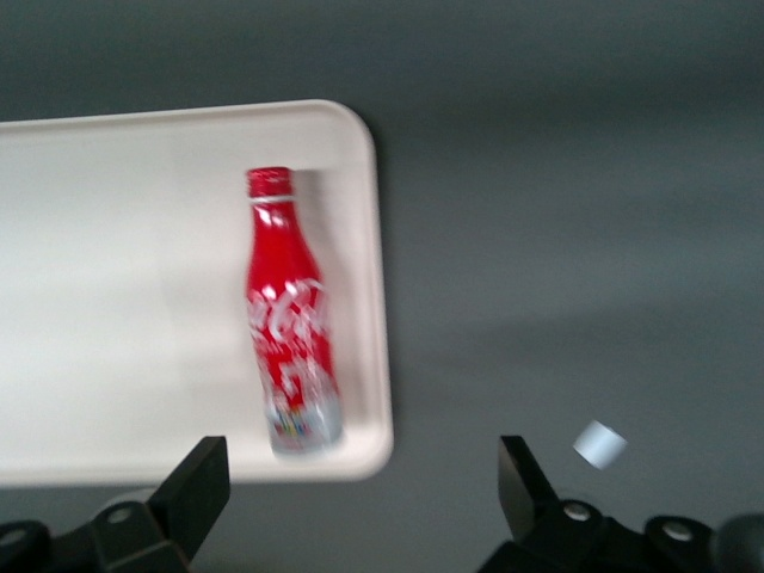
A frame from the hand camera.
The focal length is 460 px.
What's the minimum gripper opening that fits around the bottle at (288, 307)? Report lengths in inches.
2.0
If you measured the bottle at (288, 307) with a tape, what would you get along its longest side? Report lengths in inches.
7.7
How far off is the tray at (128, 364) from whoever took this picture? Report lengths in inches.
13.4
